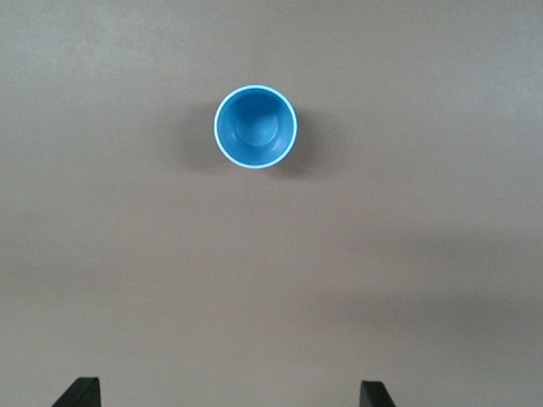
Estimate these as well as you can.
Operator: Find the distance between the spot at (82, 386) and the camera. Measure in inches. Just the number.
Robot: 5.3
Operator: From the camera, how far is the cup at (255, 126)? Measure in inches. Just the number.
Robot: 21.0
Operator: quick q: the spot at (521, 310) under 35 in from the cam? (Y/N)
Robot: Y
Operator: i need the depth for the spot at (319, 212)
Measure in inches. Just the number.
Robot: 21.7
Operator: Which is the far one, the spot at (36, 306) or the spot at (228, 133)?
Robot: spot at (36, 306)
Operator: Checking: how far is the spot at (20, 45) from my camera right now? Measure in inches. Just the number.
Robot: 20.5
